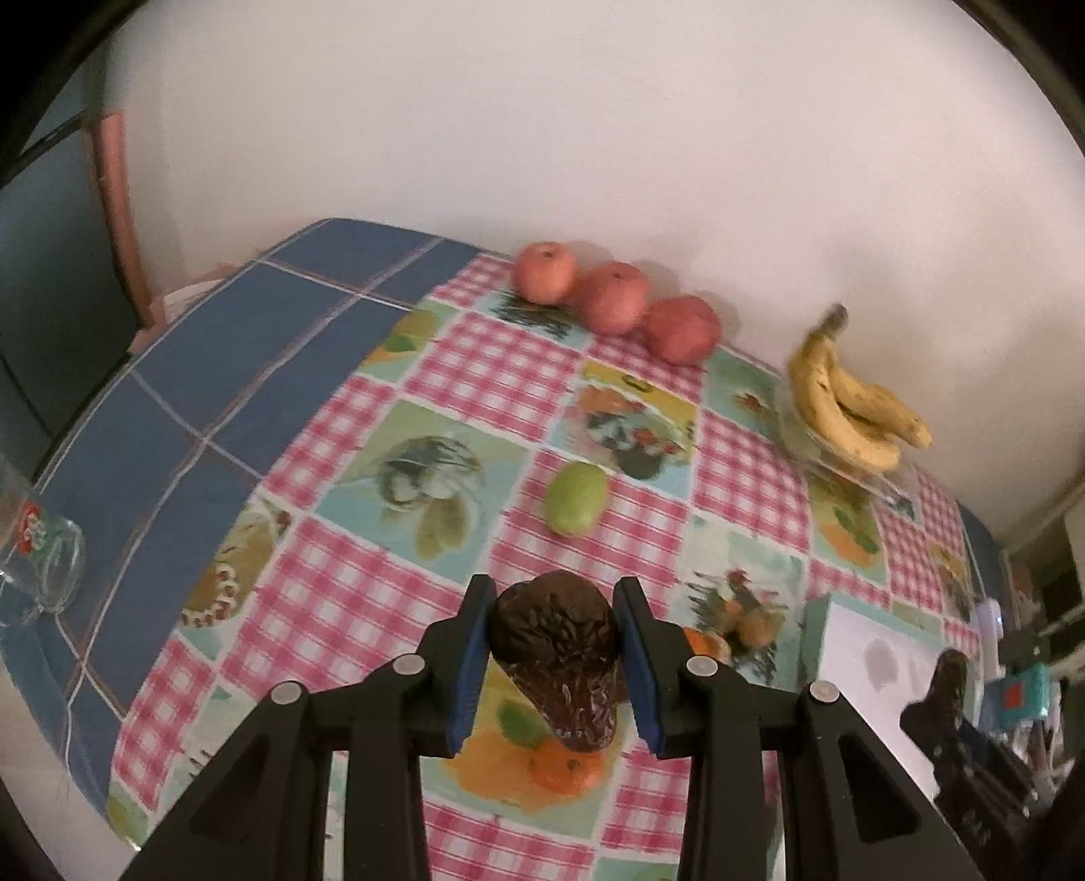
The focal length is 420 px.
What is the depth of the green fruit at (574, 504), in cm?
26.5
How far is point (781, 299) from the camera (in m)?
0.385
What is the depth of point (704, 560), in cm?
28.2
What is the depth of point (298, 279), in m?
0.371
